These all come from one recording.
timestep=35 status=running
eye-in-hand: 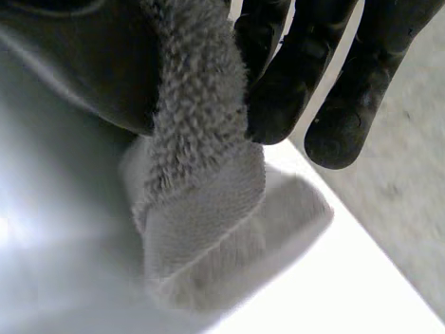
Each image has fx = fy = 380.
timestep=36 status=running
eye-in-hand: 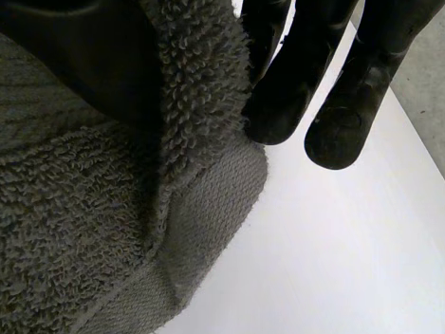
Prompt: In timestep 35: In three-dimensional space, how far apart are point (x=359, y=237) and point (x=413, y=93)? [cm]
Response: 23.7

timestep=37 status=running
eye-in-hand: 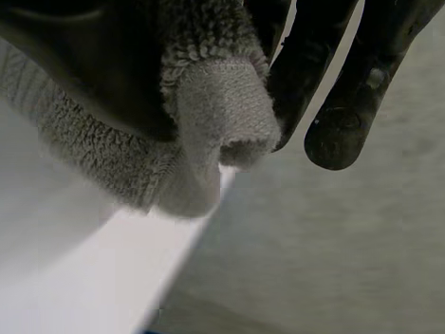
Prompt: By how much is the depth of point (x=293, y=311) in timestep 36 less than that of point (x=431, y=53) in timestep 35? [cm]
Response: 39.5

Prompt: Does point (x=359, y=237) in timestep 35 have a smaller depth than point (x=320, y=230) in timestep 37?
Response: yep

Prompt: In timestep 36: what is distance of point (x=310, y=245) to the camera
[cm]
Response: 19.9

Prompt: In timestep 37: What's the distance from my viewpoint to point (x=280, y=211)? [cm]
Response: 68.4

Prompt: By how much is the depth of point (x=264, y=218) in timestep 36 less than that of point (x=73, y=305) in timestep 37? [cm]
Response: 5.9

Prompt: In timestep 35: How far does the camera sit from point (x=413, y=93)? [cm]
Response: 57.7

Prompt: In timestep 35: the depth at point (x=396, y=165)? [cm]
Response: 58.8

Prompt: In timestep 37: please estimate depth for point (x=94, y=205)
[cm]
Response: 27.2

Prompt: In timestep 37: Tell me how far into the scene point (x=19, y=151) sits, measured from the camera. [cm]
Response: 21.8

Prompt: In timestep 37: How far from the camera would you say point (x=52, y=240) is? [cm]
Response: 23.1

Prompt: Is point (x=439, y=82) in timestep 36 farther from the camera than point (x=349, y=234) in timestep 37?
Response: nope

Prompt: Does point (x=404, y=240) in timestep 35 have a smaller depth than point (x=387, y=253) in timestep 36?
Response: nope

